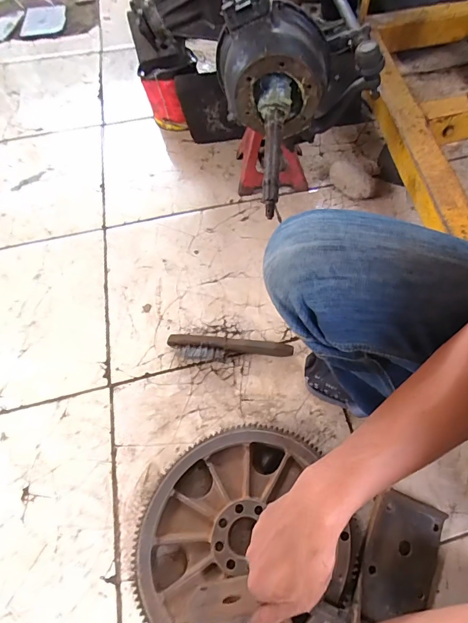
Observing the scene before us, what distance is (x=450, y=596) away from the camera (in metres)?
0.498

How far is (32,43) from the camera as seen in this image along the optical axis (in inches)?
55.96

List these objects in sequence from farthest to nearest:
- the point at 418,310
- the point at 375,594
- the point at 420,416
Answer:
the point at 375,594
the point at 418,310
the point at 420,416

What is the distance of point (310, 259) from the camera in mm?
303

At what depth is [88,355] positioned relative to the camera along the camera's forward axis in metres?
0.815

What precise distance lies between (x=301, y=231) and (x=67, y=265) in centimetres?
74.0

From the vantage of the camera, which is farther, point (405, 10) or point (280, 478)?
point (405, 10)

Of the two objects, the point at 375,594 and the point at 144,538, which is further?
the point at 144,538

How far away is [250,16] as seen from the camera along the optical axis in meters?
0.598

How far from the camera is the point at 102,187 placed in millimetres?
1044

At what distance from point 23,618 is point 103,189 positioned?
2.802 feet

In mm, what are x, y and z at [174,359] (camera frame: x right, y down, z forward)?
(-99, 95, 777)

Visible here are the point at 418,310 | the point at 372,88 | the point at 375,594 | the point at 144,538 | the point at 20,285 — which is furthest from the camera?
the point at 20,285

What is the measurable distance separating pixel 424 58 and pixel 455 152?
0.419 meters

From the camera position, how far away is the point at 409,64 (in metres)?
1.140

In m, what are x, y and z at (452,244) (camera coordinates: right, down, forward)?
(0.196, -0.059, 0.309)

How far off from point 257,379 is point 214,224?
393 millimetres

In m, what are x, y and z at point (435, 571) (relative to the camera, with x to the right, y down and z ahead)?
(0.306, 0.392, 0.515)

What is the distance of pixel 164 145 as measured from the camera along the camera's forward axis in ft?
3.676

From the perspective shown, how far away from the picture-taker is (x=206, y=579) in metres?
0.547

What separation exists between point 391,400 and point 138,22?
3.318ft

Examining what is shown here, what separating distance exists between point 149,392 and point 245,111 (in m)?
0.527

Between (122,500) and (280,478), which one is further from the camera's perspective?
(122,500)
